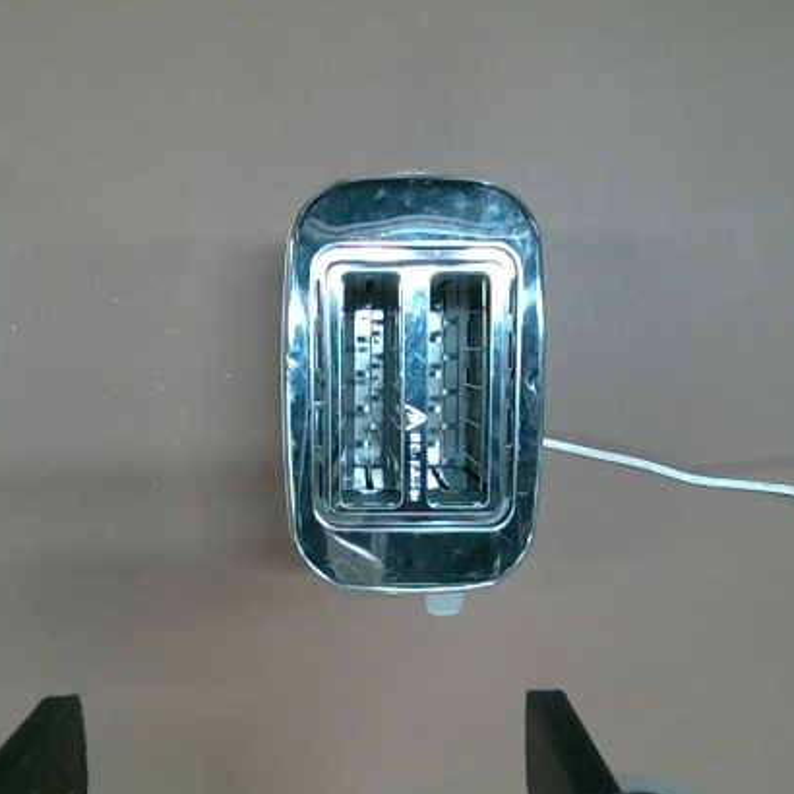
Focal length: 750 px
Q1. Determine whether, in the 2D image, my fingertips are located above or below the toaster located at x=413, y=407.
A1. In the 2D image, the fingertips are below the toaster located at x=413, y=407.

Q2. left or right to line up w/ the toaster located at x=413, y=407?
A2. right

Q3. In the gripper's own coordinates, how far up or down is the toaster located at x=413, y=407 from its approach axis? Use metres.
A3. Move the gripper 0.042 m up.

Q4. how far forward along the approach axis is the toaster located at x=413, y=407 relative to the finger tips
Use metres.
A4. It's 0.282 m.

